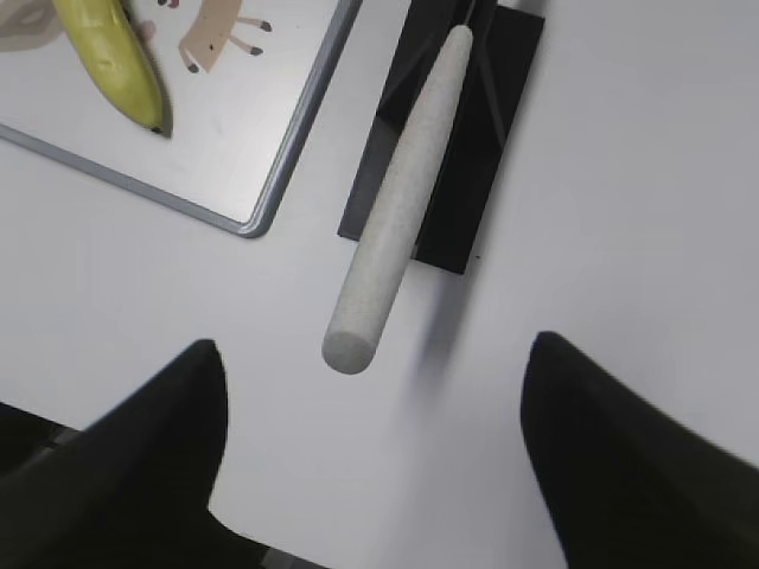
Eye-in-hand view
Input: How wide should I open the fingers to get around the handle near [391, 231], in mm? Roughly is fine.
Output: 18 millimetres
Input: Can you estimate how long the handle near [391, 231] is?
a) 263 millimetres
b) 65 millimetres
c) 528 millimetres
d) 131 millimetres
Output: d
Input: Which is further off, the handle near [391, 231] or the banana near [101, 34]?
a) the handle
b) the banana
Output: b
